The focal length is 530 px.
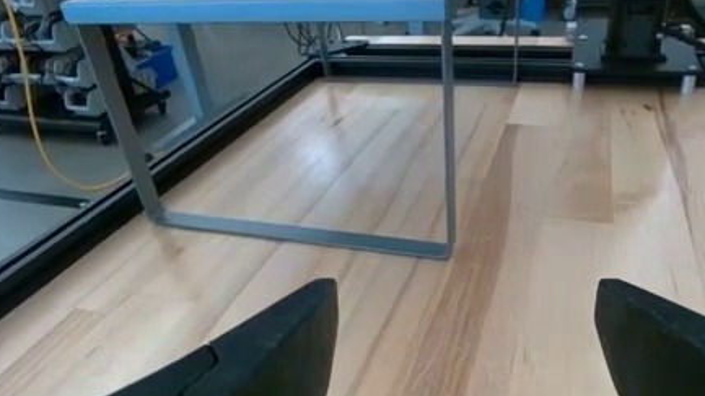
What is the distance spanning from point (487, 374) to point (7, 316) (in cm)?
28.1

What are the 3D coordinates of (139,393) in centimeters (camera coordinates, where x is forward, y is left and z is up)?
(6.5, 2.5, -2.3)

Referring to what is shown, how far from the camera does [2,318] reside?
13.14 inches

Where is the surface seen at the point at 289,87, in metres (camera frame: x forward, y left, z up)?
(0.609, 0.069, 0.124)

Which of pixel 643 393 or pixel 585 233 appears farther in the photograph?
pixel 585 233

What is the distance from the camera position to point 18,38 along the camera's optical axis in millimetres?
2572

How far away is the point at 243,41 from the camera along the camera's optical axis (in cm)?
353.9

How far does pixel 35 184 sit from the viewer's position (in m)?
2.571

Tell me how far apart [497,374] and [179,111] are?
3.159 meters

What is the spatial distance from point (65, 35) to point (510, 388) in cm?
293.8

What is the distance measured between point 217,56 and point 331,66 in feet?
9.674

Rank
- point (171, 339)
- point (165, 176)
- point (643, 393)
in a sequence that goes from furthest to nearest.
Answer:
point (165, 176) → point (171, 339) → point (643, 393)

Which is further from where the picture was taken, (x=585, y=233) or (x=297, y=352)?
(x=585, y=233)

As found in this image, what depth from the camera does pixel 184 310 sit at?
1.035 ft

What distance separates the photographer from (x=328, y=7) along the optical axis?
0.871 ft

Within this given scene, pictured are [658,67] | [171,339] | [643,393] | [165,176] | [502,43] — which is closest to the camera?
[643,393]

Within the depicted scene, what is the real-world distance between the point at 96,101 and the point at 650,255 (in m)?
2.980

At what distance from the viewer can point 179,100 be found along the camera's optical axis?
3.307 m

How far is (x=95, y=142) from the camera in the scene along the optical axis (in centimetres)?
291.6

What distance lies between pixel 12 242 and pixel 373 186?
2.165 metres

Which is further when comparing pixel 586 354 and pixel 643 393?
pixel 586 354

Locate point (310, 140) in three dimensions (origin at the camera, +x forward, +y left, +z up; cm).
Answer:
(50.2, 3.8, 5.3)

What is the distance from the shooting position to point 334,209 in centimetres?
39.1
